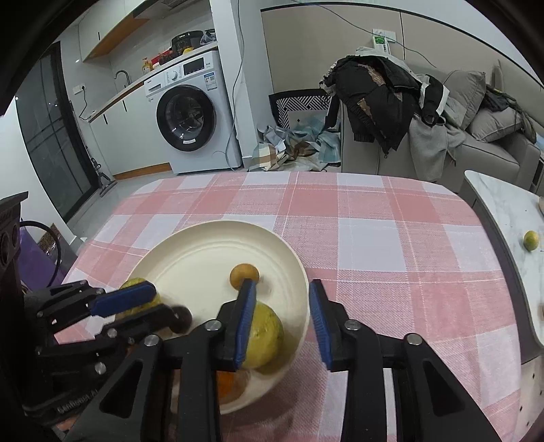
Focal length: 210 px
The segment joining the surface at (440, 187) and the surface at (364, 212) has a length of 16.5 cm.
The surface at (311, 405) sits 10.9 cm from the camera.
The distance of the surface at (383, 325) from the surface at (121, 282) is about 30.5 cm.
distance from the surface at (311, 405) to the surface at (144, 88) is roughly 164.0 cm
